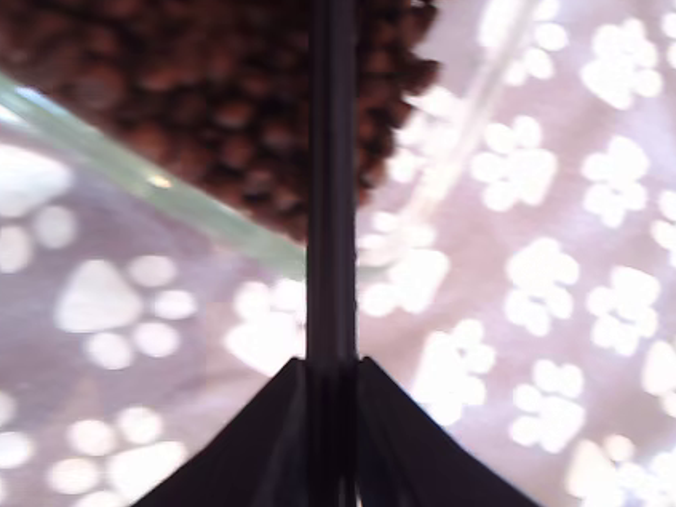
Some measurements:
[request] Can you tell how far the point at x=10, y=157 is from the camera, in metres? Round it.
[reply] 0.17m
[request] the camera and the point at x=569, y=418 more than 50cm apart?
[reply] no
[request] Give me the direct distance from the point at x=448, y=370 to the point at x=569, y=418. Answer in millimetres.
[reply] 57mm
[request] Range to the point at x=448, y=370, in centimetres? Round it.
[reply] 24cm
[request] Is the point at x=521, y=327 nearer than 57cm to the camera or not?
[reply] yes
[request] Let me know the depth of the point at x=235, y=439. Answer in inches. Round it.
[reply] 4in
